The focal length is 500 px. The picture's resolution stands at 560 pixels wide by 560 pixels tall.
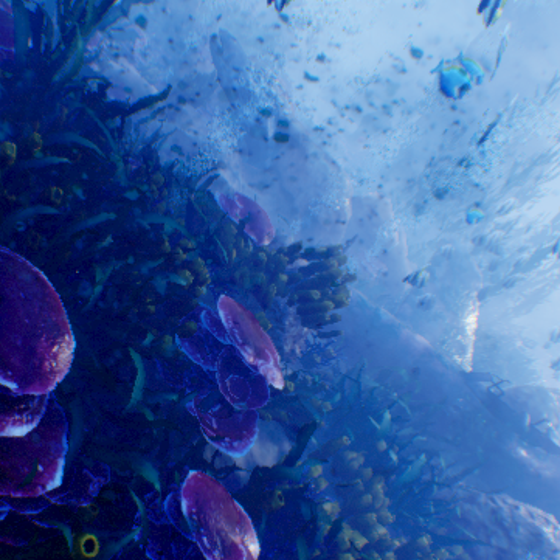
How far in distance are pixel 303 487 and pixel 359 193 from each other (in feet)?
78.2

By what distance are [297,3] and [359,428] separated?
1109 inches

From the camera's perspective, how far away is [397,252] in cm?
1567

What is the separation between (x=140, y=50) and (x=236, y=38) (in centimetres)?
642

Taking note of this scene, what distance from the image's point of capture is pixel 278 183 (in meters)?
13.1

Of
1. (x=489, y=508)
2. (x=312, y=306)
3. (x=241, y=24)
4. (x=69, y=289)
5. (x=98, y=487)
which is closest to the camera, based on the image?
(x=98, y=487)

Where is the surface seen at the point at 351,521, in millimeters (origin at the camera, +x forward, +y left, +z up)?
(6093, -885, -3082)

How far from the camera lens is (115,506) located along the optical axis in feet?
10.9

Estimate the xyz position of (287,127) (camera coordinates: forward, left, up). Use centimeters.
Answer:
(1368, -9, 385)

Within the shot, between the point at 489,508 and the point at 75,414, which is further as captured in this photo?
the point at 489,508

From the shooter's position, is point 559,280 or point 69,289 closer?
point 69,289

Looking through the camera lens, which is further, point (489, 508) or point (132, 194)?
point (489, 508)

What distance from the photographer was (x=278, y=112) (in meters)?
14.0

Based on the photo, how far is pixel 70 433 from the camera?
11.6ft

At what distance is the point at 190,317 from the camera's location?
5316 mm

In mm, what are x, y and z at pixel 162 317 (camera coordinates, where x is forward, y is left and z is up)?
(5201, 1283, -419)

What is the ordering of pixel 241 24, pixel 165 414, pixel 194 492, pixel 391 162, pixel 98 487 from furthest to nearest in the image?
pixel 391 162, pixel 241 24, pixel 165 414, pixel 194 492, pixel 98 487

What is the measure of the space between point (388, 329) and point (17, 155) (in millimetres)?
7954

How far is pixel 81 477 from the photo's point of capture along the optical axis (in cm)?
329

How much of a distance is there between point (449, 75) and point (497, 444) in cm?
669

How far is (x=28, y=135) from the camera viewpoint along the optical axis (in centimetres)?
426

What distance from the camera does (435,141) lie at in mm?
29727

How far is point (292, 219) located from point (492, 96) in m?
20.1
